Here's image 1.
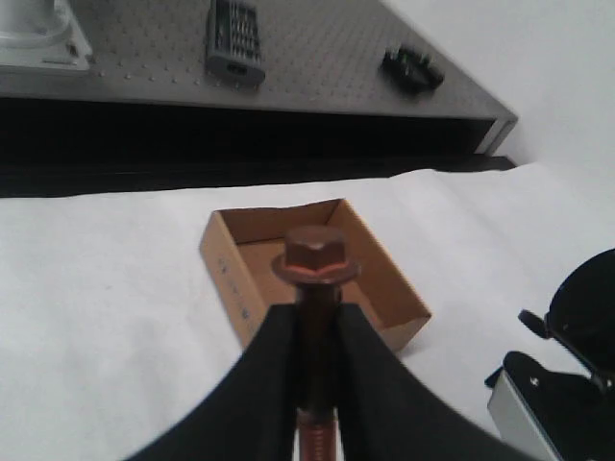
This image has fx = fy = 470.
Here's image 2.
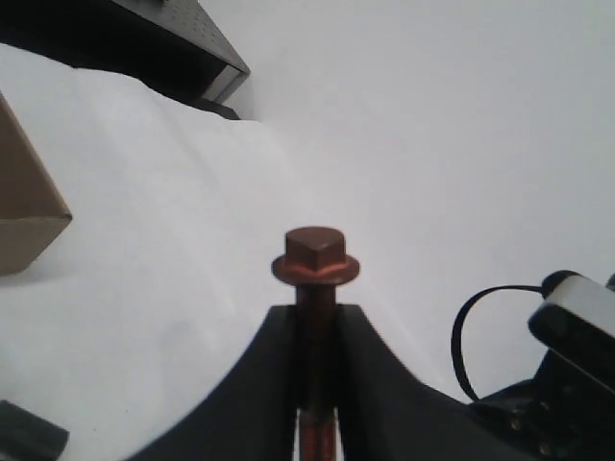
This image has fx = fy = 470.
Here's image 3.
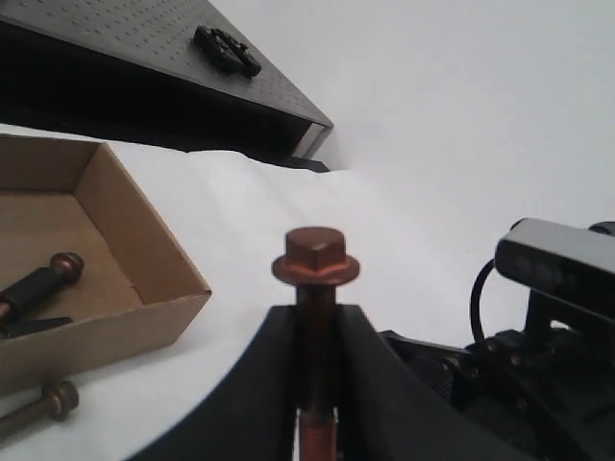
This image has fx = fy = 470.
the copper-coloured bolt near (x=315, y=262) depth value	10.0 centimetres
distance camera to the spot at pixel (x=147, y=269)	32.2 centimetres
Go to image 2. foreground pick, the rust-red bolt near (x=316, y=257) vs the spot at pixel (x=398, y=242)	the rust-red bolt near (x=316, y=257)
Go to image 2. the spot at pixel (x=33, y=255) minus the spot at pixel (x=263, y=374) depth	18.3 centimetres
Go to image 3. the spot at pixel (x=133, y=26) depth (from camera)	56.6 centimetres
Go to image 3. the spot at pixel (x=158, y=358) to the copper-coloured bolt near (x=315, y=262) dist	23.4 centimetres
